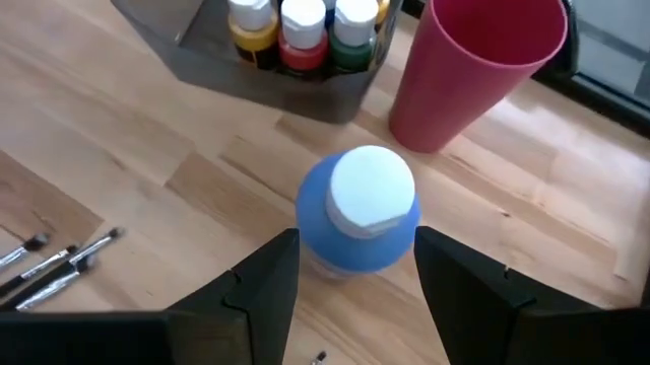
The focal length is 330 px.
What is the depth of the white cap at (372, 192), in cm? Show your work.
Real span ≈ 2.7 cm
Edges: (328, 192), (414, 192)
Span in pixels = 414 - 328 = 86 px
Depth = focal length × real span / span in pixels = 330 × 2.7 / 86 = 10.4 cm
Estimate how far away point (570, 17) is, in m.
0.28
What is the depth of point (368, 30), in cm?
20.8
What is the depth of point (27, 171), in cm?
25.8
